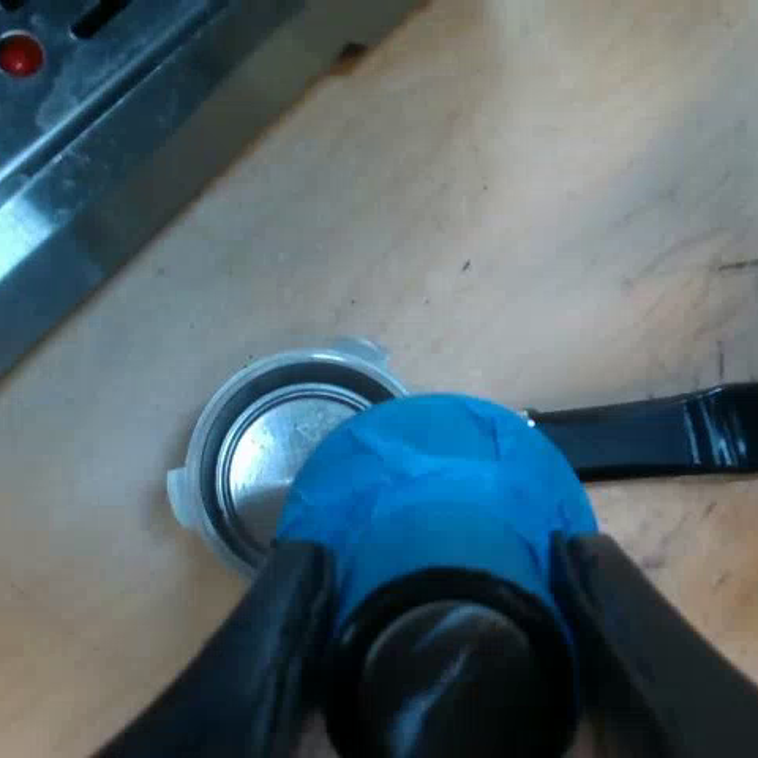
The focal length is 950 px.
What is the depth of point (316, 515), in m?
0.127
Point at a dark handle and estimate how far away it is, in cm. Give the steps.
Location: (720, 430)
Edges: (654, 400), (663, 475)
Size in pixels = √((663 - 654)² + (475 - 400)²) = 76 px
True size ≈ 2.1 cm
Depth = focal length × true size / size in pixels = 950 × 2.1 / 76 = 26.2 cm
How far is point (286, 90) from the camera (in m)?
0.260
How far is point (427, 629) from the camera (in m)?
0.091
